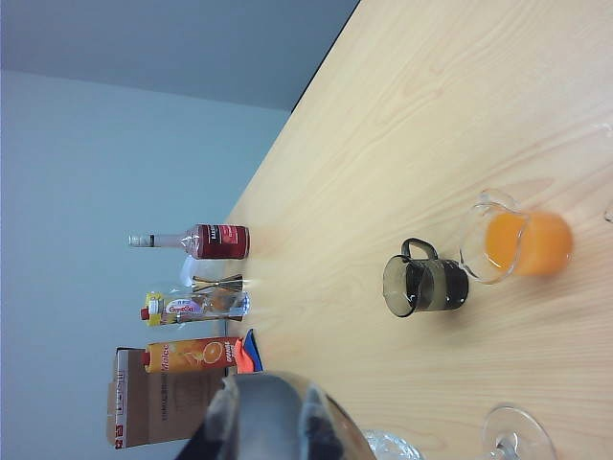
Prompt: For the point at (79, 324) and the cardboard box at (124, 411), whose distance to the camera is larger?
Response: the point at (79, 324)

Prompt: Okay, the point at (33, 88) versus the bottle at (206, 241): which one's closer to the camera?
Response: the bottle at (206, 241)

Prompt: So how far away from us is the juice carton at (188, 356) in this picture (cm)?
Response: ~115.0 cm

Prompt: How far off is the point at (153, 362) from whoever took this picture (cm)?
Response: ~112.0 cm

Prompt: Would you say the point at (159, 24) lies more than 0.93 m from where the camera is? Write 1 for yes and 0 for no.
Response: 1

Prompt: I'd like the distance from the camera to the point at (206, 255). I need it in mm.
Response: ~1124 mm

